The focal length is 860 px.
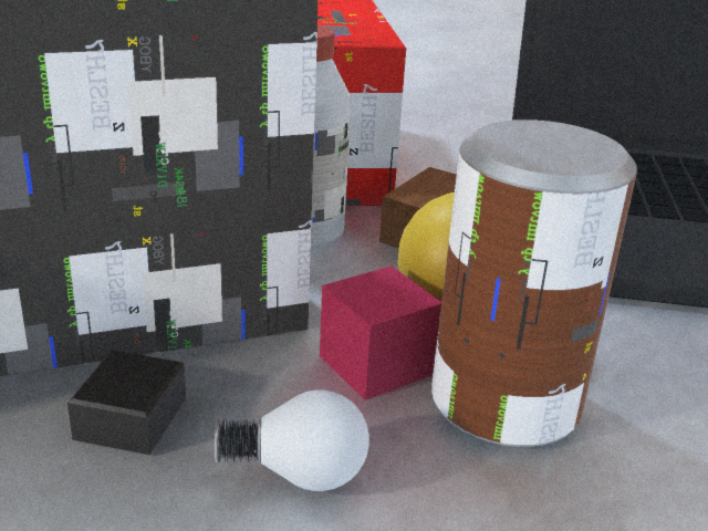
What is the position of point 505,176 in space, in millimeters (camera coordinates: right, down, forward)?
(53, -31, 305)

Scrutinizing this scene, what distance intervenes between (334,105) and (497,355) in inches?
7.72

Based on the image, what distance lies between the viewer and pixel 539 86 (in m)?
0.65

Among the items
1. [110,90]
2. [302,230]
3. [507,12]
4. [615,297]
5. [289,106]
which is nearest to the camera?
[110,90]

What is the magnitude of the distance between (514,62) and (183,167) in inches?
23.48

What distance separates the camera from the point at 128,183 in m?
0.36

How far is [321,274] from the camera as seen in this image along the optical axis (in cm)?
47.8

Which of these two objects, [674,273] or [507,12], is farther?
[507,12]

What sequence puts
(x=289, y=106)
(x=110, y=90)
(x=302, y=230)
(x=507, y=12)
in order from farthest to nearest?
(x=507, y=12) → (x=302, y=230) → (x=289, y=106) → (x=110, y=90)

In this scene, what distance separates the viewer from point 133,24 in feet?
1.09

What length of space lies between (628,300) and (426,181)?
138mm

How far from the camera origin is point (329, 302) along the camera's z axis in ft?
1.28

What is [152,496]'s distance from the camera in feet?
1.06

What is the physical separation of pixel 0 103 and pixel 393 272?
0.599 ft

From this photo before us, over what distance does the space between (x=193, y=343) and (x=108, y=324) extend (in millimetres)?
41

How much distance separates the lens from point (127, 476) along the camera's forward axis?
0.33 meters

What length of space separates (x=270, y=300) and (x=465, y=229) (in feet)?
0.40

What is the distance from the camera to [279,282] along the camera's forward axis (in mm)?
409

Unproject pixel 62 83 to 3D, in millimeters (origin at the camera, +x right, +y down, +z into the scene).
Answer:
(-112, -70, 332)

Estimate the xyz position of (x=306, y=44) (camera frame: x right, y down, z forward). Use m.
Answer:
(-0.020, -0.092, 0.359)

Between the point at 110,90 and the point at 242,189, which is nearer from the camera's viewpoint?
the point at 110,90

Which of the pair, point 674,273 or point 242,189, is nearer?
point 242,189

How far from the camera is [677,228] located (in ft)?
1.73
